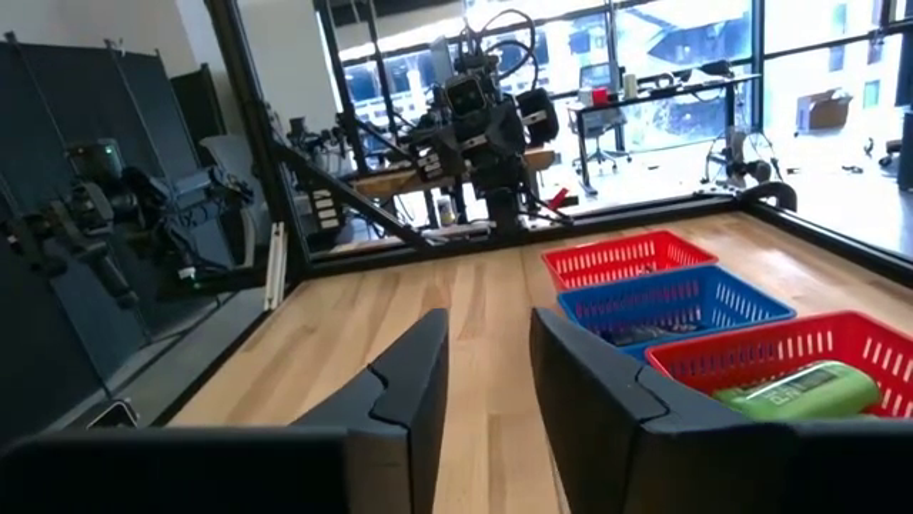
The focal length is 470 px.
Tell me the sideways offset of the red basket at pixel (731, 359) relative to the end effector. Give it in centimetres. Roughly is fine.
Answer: 18 cm right.
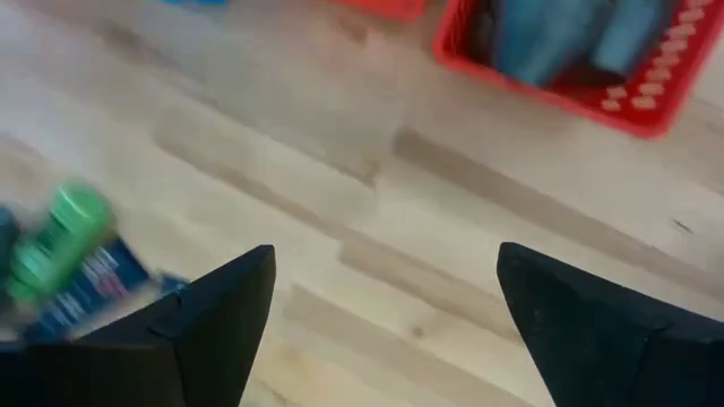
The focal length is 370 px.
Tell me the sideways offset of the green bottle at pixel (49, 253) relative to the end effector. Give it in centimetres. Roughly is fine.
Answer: 23 cm left.
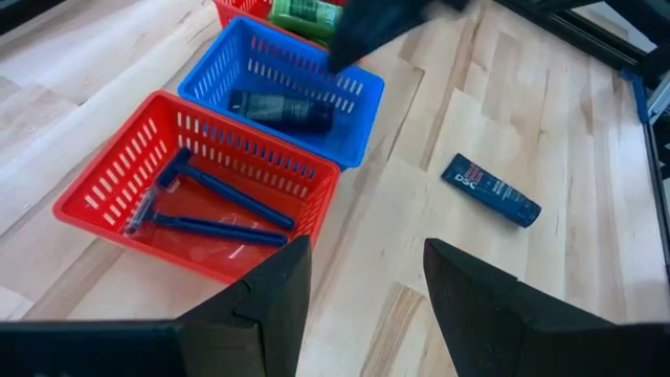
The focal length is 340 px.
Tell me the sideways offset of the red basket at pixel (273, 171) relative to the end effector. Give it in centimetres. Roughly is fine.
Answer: 7 cm left.
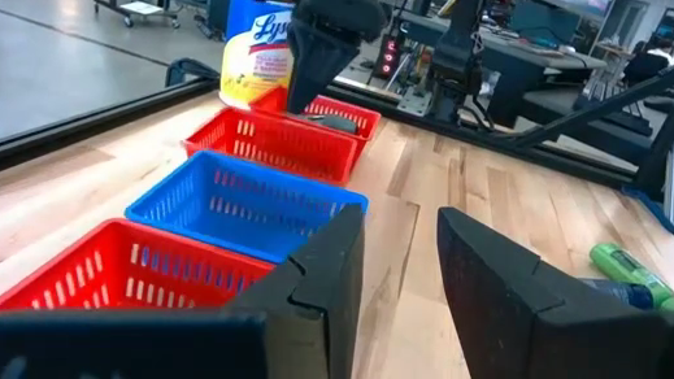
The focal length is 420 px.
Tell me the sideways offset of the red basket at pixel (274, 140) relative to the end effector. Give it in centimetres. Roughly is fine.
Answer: 11 cm left.
